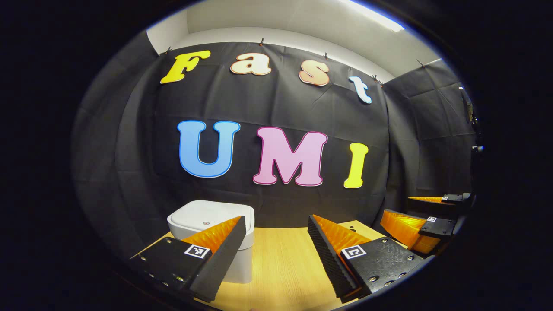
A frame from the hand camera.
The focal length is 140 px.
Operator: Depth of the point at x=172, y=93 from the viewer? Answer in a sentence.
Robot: The estimated depth of the point at x=172, y=93 from the camera is 54.8 cm.
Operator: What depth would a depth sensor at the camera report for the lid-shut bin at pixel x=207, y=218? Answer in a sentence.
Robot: In this image, the depth of the lid-shut bin at pixel x=207, y=218 is roughly 27.6 cm.
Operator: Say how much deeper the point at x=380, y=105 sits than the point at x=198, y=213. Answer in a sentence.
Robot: With the point at x=198, y=213 set to zero depth, the point at x=380, y=105 sits at 39.8 cm.
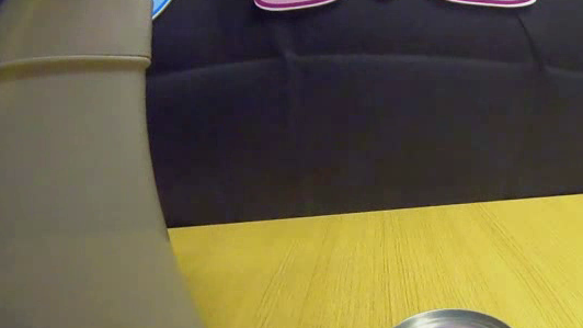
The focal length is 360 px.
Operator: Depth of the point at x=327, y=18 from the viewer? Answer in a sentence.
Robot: The estimated depth of the point at x=327, y=18 from the camera is 42.1 cm.
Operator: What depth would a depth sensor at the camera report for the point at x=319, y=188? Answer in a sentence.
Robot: In this image, the depth of the point at x=319, y=188 is roughly 51.4 cm.
